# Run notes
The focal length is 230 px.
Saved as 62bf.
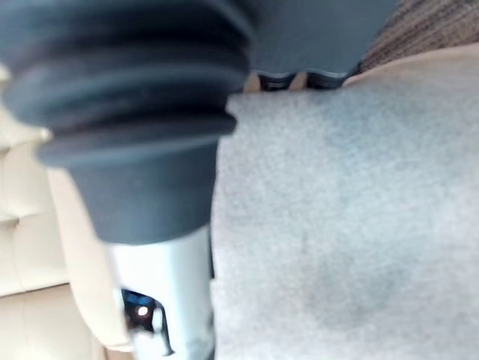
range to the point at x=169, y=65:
2.2 in
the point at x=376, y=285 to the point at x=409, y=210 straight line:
1.9 in
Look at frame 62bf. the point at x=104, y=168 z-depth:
2.7 in
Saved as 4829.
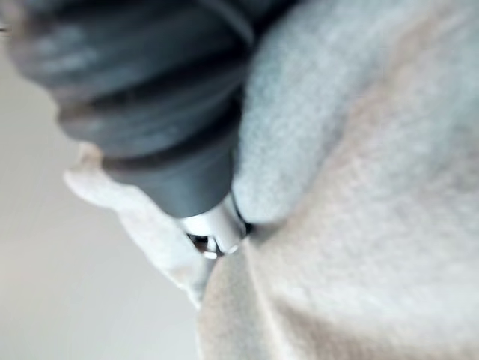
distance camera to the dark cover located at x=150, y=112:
2.1 in
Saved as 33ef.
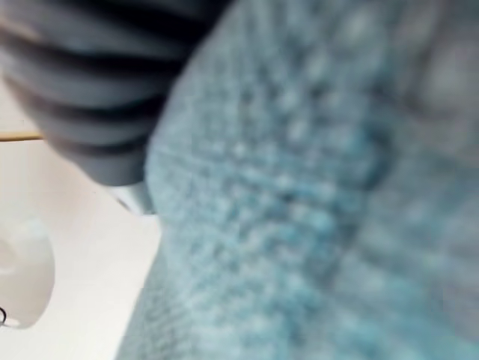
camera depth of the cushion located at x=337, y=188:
1.4 in
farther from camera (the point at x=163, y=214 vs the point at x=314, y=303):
the point at x=163, y=214
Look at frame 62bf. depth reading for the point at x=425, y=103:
5.4 in
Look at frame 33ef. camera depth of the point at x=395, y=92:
2.0 in
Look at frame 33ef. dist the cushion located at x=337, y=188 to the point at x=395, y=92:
1.4 in
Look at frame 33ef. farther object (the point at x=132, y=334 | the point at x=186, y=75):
the point at x=132, y=334
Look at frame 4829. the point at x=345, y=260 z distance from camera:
2.7 in
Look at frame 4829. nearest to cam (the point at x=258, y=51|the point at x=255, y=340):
the point at x=258, y=51
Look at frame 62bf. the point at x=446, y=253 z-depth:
5.0 in
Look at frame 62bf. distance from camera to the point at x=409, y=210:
5.4 in
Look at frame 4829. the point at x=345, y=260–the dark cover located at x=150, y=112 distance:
2.7 in
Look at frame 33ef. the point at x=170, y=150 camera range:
2.1 in
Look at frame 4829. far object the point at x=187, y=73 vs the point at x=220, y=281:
the point at x=220, y=281
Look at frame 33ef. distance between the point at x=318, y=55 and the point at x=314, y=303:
1.9 in
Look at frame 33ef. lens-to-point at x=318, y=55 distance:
1.8 in
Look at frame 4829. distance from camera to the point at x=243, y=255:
3.9 in
